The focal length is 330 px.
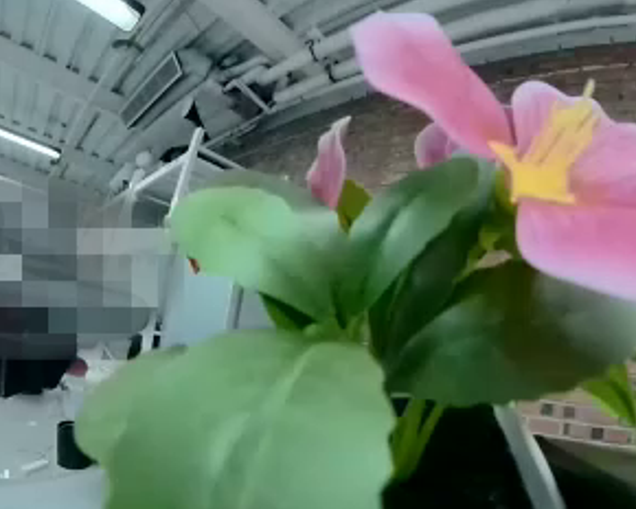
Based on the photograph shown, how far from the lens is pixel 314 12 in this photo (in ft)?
5.838

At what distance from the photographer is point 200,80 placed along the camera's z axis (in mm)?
2204

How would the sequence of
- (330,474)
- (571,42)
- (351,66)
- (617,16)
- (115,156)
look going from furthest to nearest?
(115,156) → (351,66) → (571,42) → (617,16) → (330,474)

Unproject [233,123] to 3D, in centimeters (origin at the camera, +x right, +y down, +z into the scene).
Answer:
(-67.5, -100.2, 253.9)

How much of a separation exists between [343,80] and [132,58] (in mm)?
1871

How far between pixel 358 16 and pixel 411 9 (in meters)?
0.622

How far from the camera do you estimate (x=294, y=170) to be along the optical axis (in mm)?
2142

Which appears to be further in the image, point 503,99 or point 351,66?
point 351,66

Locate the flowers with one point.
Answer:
(575, 176)

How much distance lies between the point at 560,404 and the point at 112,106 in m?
4.117

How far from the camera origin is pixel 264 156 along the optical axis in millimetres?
2449

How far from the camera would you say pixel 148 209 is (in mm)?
2317

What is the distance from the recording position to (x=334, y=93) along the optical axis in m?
2.110

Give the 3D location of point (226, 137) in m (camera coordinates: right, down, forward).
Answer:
(-0.748, -0.933, 2.646)

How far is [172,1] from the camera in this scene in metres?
1.832

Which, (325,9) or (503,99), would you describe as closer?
(503,99)

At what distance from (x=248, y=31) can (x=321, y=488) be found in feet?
7.440

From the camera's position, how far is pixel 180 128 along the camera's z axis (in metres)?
2.819
